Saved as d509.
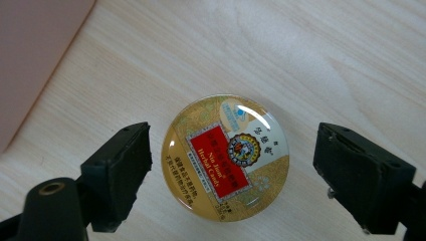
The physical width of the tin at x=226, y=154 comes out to 6.8 centimetres.
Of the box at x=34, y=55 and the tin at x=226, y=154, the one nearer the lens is the tin.
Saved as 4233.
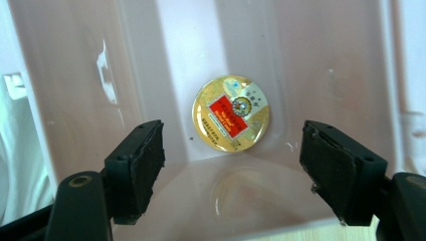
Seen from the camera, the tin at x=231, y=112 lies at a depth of 19.6 centimetres.
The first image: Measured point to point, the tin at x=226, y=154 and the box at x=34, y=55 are 13.9 centimetres apart.
